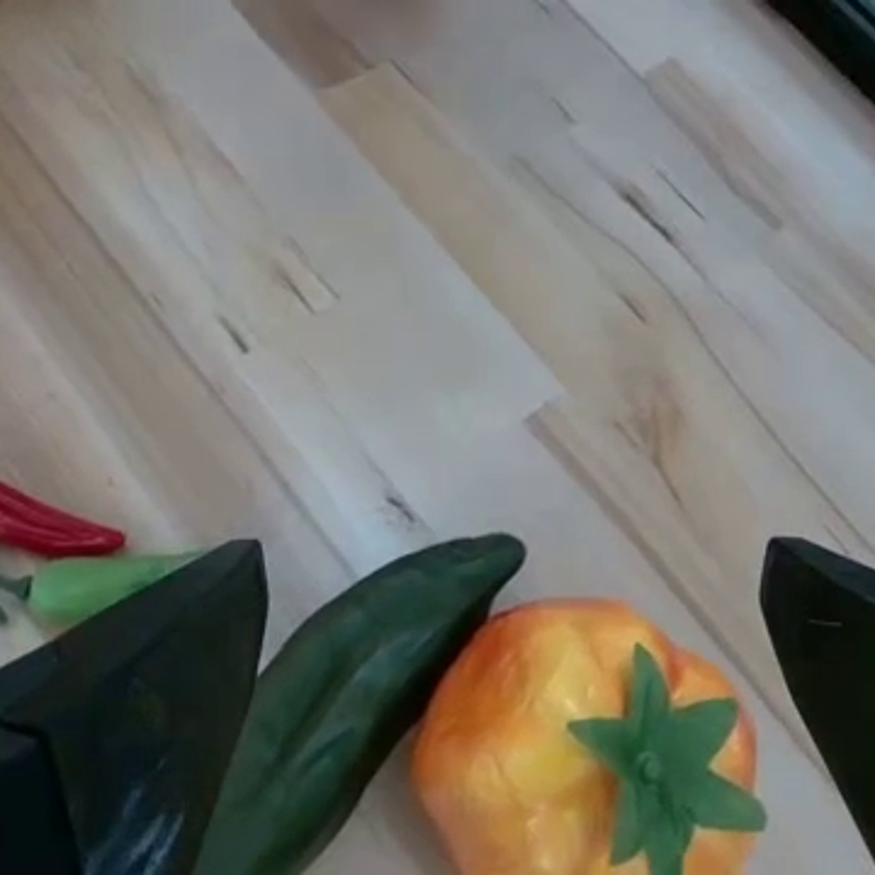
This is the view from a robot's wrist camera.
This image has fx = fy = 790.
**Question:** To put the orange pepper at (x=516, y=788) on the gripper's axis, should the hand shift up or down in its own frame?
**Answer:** Down

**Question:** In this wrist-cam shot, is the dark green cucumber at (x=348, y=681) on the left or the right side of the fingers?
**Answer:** Left

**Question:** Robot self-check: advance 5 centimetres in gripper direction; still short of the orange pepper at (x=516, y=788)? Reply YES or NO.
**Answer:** NO

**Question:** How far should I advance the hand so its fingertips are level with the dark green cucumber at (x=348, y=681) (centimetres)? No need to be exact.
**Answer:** 7 centimetres

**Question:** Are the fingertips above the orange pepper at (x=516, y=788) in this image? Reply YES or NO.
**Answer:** YES

